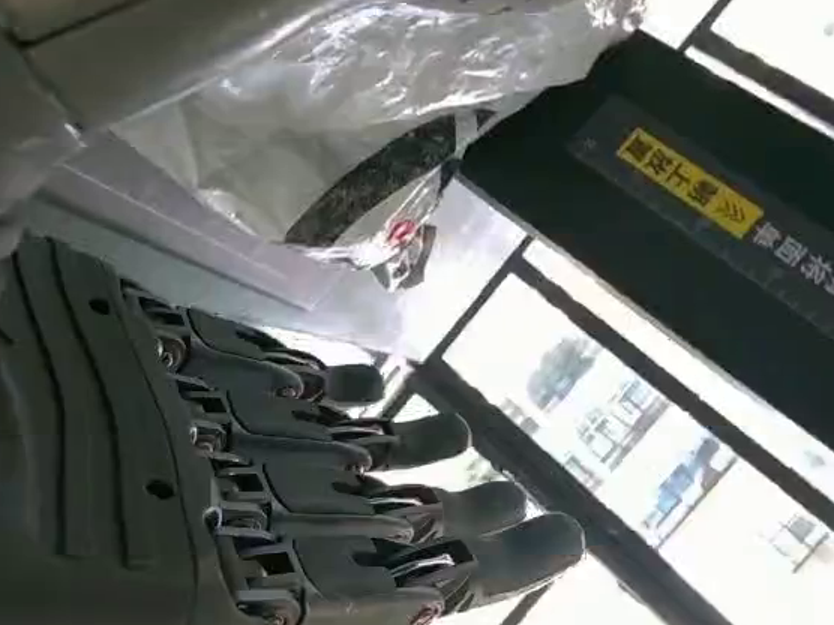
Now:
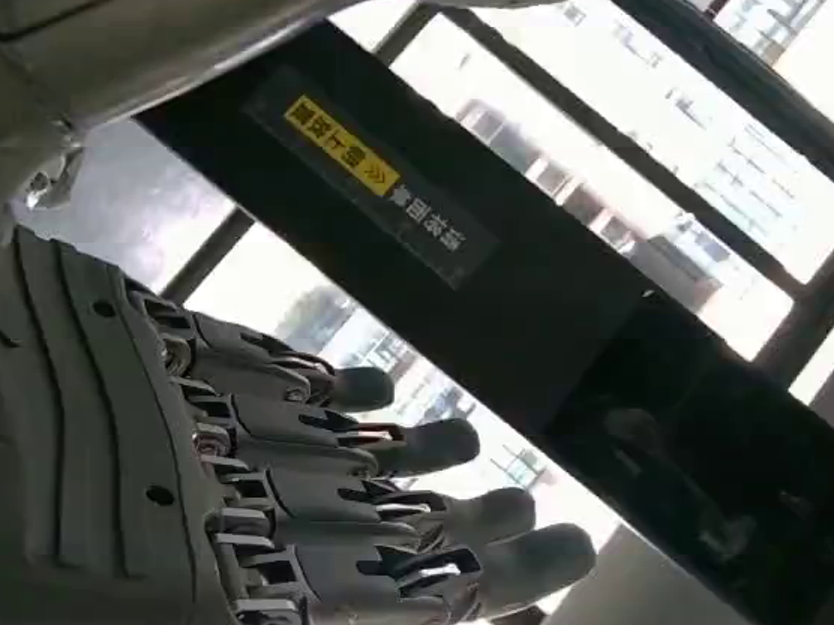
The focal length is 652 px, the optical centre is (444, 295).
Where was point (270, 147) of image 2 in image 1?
[602, 189]
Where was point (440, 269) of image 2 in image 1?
[827, 326]
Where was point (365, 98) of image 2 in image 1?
[715, 126]
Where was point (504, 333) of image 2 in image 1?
out of view
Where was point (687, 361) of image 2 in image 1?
out of view
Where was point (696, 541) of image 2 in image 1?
out of view
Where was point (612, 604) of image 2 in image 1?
out of view
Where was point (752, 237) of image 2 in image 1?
out of view
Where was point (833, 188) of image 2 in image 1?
out of view
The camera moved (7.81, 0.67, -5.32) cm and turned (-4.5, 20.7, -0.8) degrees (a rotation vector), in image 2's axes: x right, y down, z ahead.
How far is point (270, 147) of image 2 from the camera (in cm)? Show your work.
Same point in image 1: (602, 189)
Lens distortion: small
With the camera's turn undone = (602, 189) rotated by (4.5, -20.7, 0.8) degrees = (365, 139)
Shift in x = 365 - 270 = 95 px
Pixels from centre = 365 - 444 = -79 px
Depth = (focal length · move right - pixels from centre · move ahead) / shift = (652 · 7.81 - (-79) · (-5.32)) / 95 = (5092.12 - 420.28) / 95 = 4671.84 / 95 = 49.2 cm
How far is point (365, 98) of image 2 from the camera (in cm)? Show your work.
Same point in image 1: (715, 126)
Lens distortion: small
With the camera's turn undone = (715, 126) rotated by (4.5, -20.7, 0.8) degrees = (471, 87)
Shift in x = 471 - 365 = 106 px
Pixels from centre = 471 - 444 = 27 px
Depth = (focal length · move right - pixels from centre · move ahead) / shift = (652 · 7.81 - 27 · (-5.32)) / 106 = (5092.12 - (-143.64)) / 106 = 5235.76 / 106 = 49.4 cm
